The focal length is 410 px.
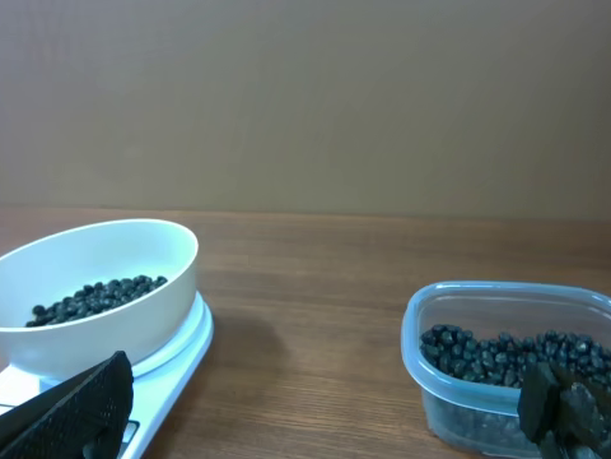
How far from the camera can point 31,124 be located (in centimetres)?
69.7

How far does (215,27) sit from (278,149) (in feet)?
0.599

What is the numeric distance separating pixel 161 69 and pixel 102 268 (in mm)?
332

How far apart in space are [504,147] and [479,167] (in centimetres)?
4.2

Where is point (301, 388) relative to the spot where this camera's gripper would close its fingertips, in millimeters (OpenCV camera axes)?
(-9, 94, 242)

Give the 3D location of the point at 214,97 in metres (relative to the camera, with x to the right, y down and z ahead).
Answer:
(-0.130, -0.191, 0.607)

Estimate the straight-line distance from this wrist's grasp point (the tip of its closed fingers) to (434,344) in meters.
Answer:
0.237

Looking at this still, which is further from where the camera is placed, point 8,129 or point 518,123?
point 8,129

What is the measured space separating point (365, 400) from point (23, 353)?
23.9 cm

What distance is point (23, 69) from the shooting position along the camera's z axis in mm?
657

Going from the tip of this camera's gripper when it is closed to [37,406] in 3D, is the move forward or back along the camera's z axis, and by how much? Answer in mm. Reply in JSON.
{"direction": "back", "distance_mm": 23}

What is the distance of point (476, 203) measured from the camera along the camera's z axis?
1.915 ft

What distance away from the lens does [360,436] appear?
0.957ft

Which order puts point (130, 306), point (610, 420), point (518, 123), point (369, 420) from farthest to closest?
point (518, 123), point (369, 420), point (130, 306), point (610, 420)

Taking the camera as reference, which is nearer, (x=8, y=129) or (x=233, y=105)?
(x=233, y=105)

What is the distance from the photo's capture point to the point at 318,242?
563 mm

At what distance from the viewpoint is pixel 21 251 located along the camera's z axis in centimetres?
36.8

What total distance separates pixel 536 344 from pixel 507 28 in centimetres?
38.4

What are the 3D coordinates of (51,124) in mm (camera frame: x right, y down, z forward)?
(-407, -169, 689)

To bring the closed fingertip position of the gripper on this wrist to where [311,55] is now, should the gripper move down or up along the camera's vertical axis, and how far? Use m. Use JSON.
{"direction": "up", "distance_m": 0.266}

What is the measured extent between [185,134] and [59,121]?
216 millimetres

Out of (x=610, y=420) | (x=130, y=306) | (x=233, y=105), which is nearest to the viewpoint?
(x=610, y=420)

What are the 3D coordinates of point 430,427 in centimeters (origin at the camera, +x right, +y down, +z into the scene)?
(9.0, 14.2, 28.9)

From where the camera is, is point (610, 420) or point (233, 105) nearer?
point (610, 420)

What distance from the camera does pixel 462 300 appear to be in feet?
1.049

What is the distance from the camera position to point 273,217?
0.650 meters

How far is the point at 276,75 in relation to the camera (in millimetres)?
572
